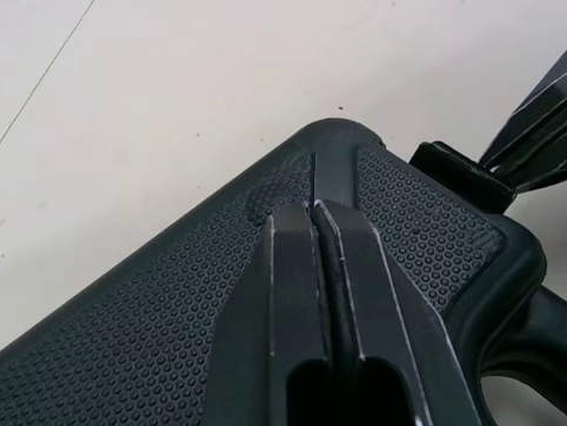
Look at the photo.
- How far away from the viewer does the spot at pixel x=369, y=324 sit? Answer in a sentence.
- It's 6.0 centimeters away.
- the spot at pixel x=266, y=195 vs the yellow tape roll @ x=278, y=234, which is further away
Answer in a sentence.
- I don't see any yellow tape roll in this image.
